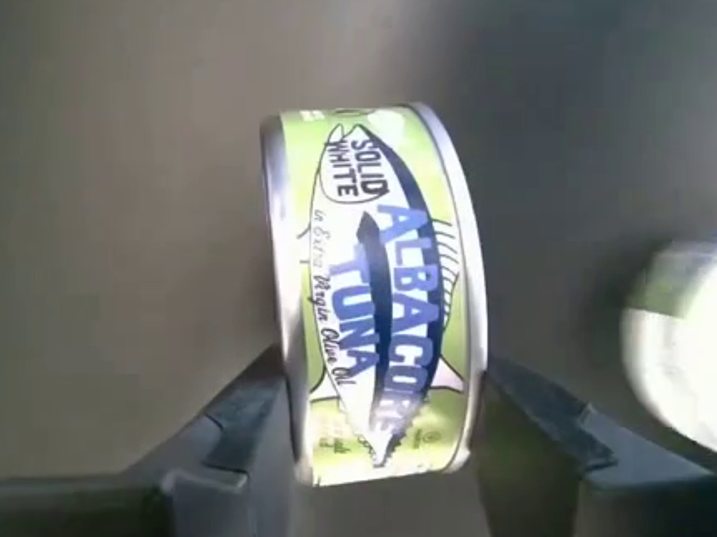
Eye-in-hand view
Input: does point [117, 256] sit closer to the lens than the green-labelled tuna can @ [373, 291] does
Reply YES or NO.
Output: NO
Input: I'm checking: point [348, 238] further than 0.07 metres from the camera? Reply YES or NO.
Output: YES
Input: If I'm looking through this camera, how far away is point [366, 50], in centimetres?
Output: Somewhere near 21.1 centimetres.
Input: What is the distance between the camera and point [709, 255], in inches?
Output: Roughly 7.7 inches.
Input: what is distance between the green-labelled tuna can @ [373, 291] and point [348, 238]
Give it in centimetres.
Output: The distance is about 1.0 centimetres.
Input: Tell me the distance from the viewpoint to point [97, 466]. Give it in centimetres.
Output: 20.1 centimetres from the camera.
